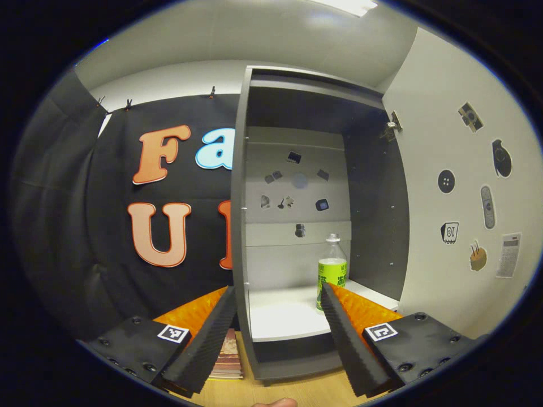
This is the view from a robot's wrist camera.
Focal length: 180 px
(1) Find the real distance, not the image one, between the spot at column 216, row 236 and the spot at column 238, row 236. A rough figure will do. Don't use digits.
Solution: Forty-three centimetres.
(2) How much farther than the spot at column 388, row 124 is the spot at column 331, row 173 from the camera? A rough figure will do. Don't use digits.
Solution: Twenty-four centimetres.
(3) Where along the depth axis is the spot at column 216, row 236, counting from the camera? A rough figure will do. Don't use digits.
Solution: Sixty-four centimetres.
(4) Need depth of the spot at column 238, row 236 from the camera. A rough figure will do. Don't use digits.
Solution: Twenty-five centimetres.
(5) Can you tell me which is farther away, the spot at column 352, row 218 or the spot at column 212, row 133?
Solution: The spot at column 212, row 133.
